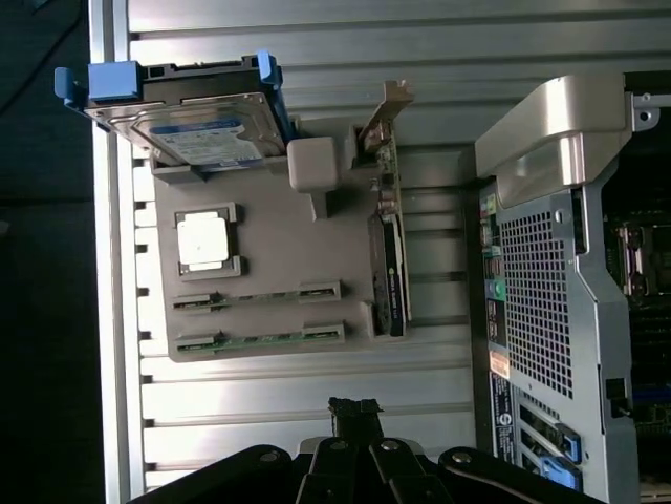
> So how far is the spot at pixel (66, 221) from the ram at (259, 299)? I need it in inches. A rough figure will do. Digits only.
45
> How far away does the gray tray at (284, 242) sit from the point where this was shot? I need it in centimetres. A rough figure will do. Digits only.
37
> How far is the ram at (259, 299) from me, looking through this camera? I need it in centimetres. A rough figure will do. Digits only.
36
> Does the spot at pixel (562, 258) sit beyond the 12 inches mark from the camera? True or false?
False.
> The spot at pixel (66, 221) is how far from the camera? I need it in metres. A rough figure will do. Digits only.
1.22
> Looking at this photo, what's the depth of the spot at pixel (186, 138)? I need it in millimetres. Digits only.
277
